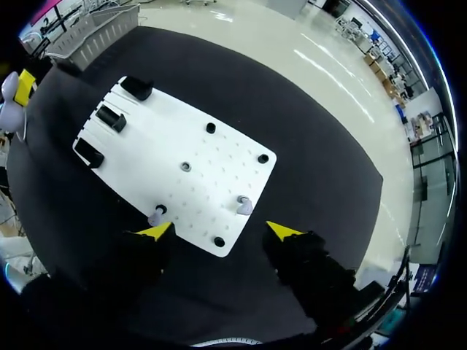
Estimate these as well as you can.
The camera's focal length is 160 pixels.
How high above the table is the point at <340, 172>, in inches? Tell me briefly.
It's 0.0 inches up.
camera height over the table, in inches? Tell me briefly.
It's 7.7 inches up.
